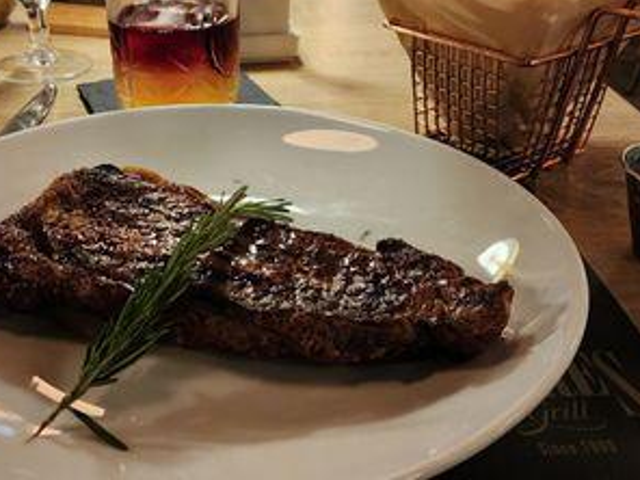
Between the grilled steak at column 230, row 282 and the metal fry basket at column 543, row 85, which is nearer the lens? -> grilled steak
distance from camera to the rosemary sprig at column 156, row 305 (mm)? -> 427
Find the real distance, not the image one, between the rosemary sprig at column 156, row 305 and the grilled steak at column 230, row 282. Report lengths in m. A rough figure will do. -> 0.03
